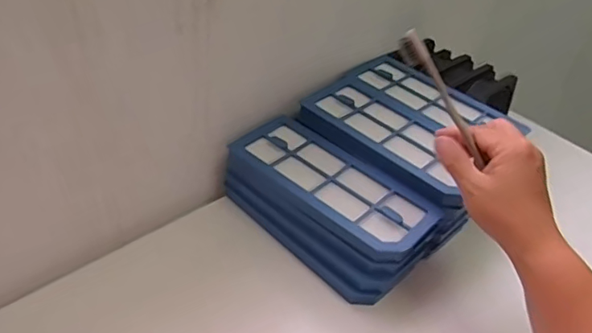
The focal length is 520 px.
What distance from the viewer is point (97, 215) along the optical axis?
0.49 m

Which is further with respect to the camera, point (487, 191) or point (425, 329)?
point (425, 329)

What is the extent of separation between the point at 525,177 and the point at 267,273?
0.876ft

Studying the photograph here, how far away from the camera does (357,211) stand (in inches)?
19.59

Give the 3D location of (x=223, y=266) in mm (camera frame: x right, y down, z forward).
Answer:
(-74, 102, 532)

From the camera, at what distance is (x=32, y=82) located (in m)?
0.38

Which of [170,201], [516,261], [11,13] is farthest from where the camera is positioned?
[170,201]

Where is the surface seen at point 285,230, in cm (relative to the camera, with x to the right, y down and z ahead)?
(-1.1, 6.4, 52.6)

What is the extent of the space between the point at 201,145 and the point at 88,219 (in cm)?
12.9

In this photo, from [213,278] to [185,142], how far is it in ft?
0.46

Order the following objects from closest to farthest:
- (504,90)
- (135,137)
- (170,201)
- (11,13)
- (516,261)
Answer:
(11,13)
(516,261)
(135,137)
(170,201)
(504,90)

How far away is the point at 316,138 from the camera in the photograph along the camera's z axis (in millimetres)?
562

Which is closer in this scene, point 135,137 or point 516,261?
point 516,261

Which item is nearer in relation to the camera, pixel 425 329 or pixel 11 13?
pixel 11 13

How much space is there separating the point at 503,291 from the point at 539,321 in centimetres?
7.6

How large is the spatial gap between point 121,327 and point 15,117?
0.21 meters

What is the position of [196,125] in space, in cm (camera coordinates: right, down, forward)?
(-9.8, -4.1, 51.6)

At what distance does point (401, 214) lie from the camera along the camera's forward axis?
50.1 centimetres

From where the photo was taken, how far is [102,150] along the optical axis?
452 mm

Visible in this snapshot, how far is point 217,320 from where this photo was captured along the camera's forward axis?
0.49 m

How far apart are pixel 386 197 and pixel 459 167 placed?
0.11m

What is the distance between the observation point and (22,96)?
0.38m

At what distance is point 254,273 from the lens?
0.53m
